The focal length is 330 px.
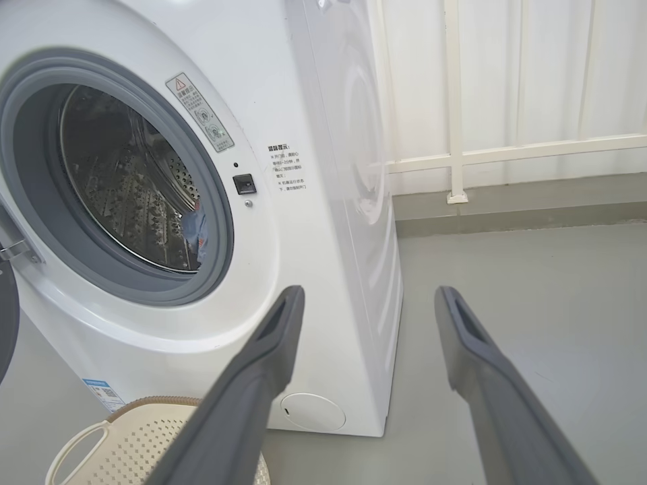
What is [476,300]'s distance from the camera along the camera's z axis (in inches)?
30.99

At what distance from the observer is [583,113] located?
0.92m

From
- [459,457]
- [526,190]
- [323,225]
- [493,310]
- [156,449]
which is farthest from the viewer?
[526,190]

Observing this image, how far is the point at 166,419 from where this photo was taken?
569 millimetres

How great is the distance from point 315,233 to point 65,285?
44.0cm

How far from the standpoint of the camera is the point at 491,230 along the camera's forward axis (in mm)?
1065

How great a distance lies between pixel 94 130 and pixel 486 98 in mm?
1016

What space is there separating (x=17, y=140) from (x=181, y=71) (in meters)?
0.27

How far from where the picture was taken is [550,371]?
55.9cm

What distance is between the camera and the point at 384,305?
1.926 feet

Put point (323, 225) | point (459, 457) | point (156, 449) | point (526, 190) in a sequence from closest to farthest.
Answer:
1. point (323, 225)
2. point (459, 457)
3. point (156, 449)
4. point (526, 190)

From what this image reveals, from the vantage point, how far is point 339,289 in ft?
1.27

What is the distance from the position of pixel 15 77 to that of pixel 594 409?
890 millimetres

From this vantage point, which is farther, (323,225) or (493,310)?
(493,310)

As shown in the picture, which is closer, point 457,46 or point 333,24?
point 333,24

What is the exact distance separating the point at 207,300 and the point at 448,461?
1.394ft

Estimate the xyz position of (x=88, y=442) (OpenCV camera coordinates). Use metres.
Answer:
(-0.367, 0.314, 0.543)

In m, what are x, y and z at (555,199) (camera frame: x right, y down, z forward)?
(0.754, -0.139, 0.999)

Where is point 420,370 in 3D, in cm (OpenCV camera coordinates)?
(19.2, 25.5, 64.0)

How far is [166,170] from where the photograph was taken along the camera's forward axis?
28.98 inches

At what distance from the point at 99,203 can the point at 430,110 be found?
922mm

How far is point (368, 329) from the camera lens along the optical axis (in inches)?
18.40

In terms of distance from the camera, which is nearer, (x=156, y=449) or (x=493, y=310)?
(x=156, y=449)
